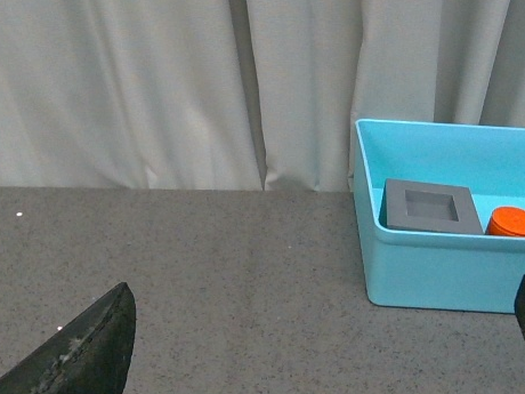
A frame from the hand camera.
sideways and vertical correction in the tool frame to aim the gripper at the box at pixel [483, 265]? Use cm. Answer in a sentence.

To line the gripper up with the box at pixel [483, 265] in its own frame, it should move 17.7 cm right and 18.2 cm down.

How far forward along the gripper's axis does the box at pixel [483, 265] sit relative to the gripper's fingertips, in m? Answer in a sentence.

In the gripper's forward direction, the gap from the tips to the box at pixel [483, 265] measures 0.252 m.

